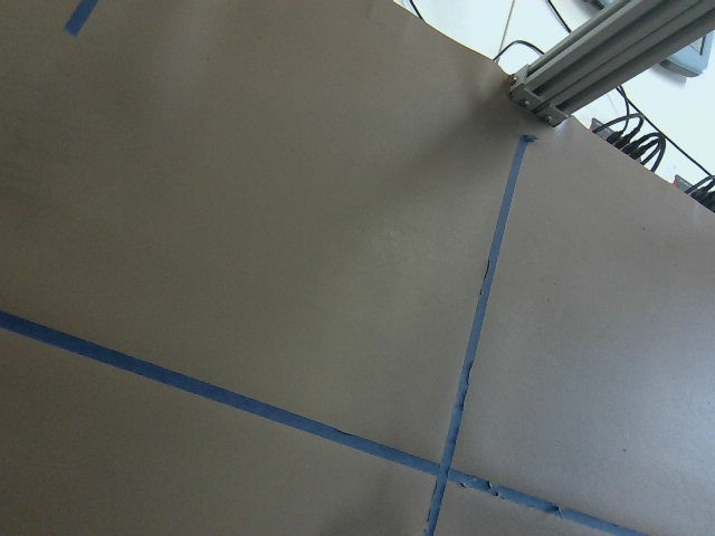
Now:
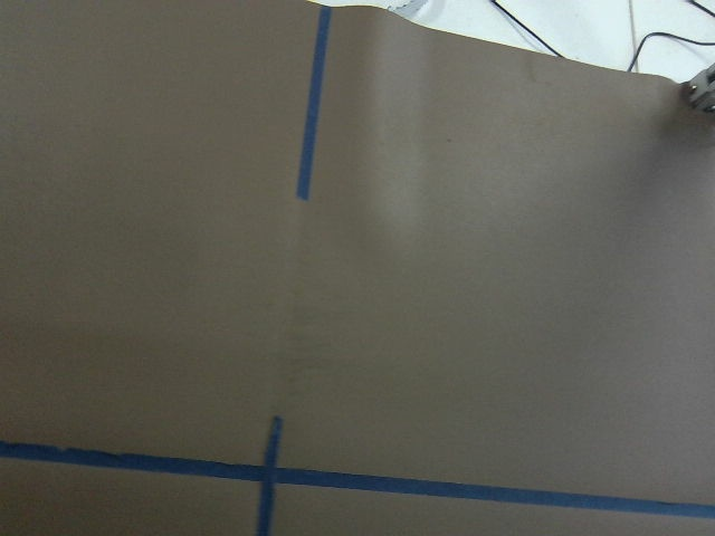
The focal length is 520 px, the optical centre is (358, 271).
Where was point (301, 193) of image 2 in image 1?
[70, 27]
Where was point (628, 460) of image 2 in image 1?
[329, 386]
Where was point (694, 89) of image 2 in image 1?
[514, 81]
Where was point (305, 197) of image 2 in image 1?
[74, 32]
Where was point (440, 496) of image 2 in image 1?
[115, 366]
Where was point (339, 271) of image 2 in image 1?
[84, 116]
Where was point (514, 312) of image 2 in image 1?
[264, 217]
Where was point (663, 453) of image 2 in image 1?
[365, 389]
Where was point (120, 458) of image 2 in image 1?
out of view
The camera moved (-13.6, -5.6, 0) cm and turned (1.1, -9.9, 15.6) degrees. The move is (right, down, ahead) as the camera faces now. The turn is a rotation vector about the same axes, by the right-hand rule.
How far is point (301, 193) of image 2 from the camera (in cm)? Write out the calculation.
Match in image 1: (70, 27)
Lens distortion: small
Without the rotation = (70, 27) rotated by (-1.1, 9.9, -15.6) degrees = (132, 125)
Disparity in x = 132 - 301 = -169 px
Pixels from centre = 132 - 358 = -226 px
Depth = (focal length * move right - pixels from centre * move ahead) / disparity = (520 * (-13.6) - (-226) * 0) / (-169) = (-7072 - 0) / (-169) = -7072 / (-169) = 41.8 cm
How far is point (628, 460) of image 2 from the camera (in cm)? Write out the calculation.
Match in image 1: (329, 386)
Lens distortion: small
Without the rotation = (329, 386) rotated by (-1.1, 9.9, -15.6) degrees = (452, 389)
Disparity in x = 452 - 628 = -176 px
Pixels from centre = 452 - 358 = 94 px
Depth = (focal length * move right - pixels from centre * move ahead) / disparity = (520 * (-13.6) - 94 * 0) / (-176) = (-7072 - 0) / (-176) = -7072 / (-176) = 40.2 cm
